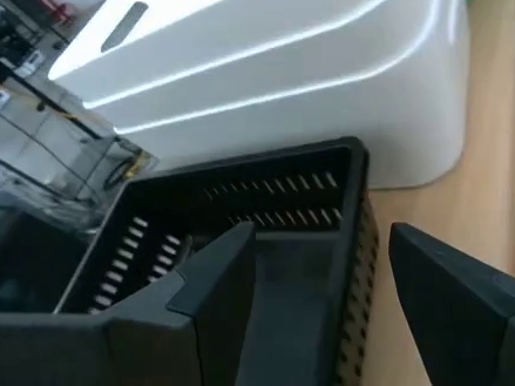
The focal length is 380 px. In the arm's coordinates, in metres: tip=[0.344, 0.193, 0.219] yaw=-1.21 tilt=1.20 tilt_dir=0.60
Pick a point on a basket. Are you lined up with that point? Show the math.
Basket: pixel (290, 190)
Going straight down, the gripper lands at: (405, 332)
Gap right in the picture ~ -0.031 m
Gap up in the picture ~ 0.062 m
Picture right, in the arm's axes = (cos(yaw), sin(yaw)) = (cos(-1.21), sin(-1.21)) = (0.353, -0.936)
Picture up, in the arm's axes = (-sin(yaw), cos(yaw)) = (0.936, 0.353)
Move = gap right * picture right + gap up * picture up = -0.031 * (0.353, -0.936) + 0.062 * (0.936, 0.353) = (0.047, 0.051) m
New position = tip + move = (0.344, 0.193) + (0.047, 0.051) = (0.391, 0.244) m
Distance to move = sqrt(0.047**2 + 0.051**2) = 0.069 m
Lined up (within 0.02 m)? 0.069 >= 0.02, so no
